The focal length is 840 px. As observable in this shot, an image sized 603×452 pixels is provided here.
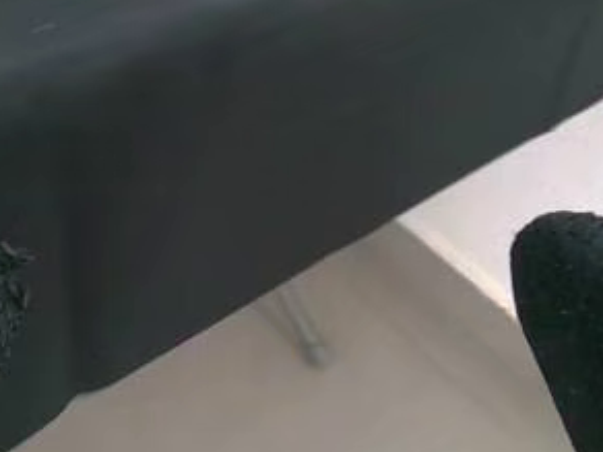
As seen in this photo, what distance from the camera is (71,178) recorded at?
20.1cm

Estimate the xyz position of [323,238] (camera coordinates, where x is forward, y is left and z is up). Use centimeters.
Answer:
(29.9, -0.7, -0.4)

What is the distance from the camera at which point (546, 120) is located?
37.4 cm

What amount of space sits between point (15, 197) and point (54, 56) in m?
0.034

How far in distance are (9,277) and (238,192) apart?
0.159m

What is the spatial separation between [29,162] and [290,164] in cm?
9.2

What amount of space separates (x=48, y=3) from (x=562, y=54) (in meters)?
0.224

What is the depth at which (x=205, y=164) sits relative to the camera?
0.762 ft

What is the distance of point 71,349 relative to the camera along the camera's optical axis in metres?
0.237

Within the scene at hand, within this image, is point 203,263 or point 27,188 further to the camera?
point 203,263

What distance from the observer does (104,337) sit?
9.63 inches

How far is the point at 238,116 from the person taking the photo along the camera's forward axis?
0.758ft

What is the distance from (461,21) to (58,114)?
0.491 feet

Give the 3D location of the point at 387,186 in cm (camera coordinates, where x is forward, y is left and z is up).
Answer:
(31.0, -3.0, 1.4)

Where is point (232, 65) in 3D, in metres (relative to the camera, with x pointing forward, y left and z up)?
(0.217, 0.018, 0.042)

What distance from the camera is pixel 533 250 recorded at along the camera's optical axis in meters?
0.100

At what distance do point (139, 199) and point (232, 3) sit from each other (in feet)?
0.187

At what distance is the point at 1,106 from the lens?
176 millimetres

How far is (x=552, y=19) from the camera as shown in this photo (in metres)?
0.325
